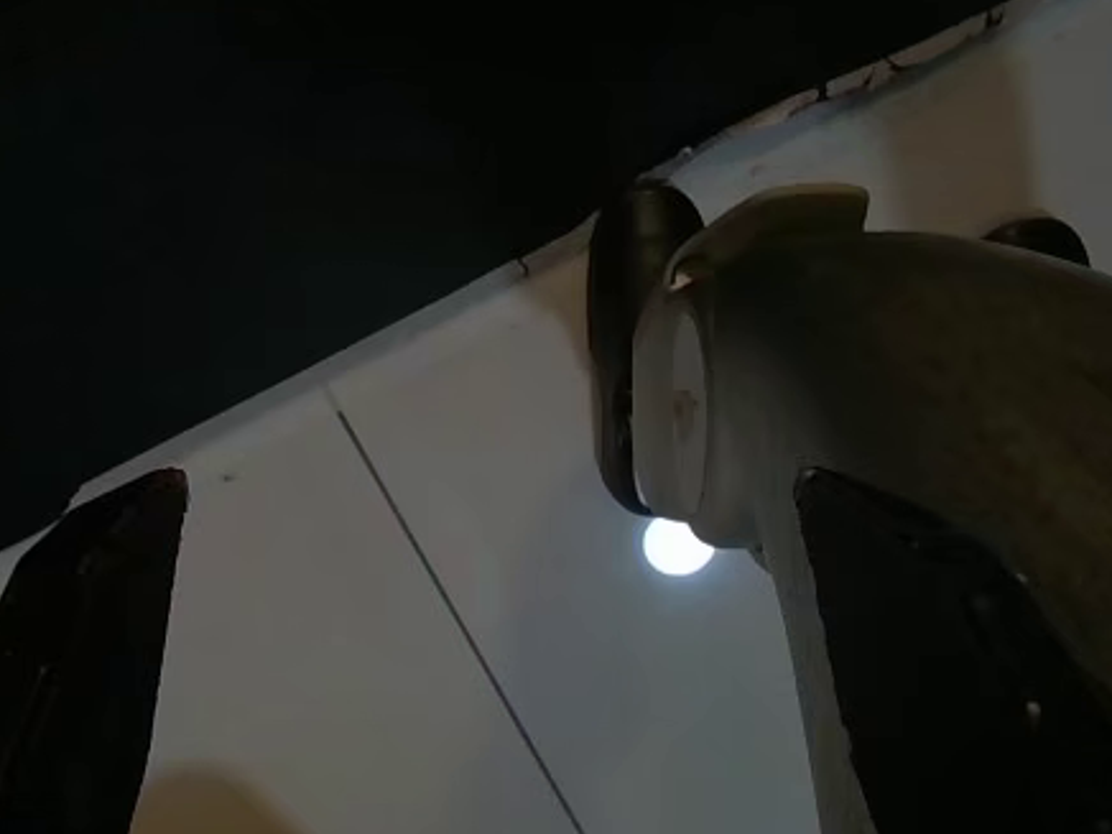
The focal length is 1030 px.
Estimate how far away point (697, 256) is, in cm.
31.6
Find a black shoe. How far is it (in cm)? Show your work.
Pixel: (651, 220)
Edges: (600, 470), (656, 182)
Apparent span = √((656 - 600)² + (470 - 182)²) = 293 px
Actual span ≈ 17.0 cm
Depth = focal length × actual span / apparent span = 1030 × 17.0 / 293 = 59.8 cm
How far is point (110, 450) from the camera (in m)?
0.585
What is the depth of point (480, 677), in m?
0.649
